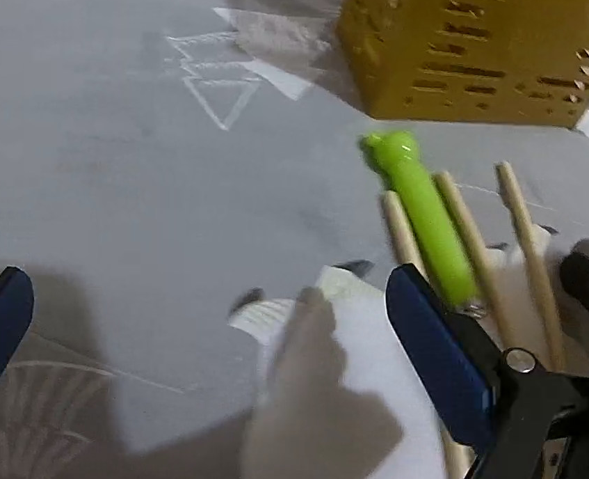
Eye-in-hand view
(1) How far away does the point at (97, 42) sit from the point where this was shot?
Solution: 18.3 cm.
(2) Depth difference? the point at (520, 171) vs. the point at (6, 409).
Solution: 8.7 cm.
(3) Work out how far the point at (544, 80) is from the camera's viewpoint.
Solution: 18.6 cm.
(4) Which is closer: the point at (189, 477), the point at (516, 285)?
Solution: The point at (189, 477).
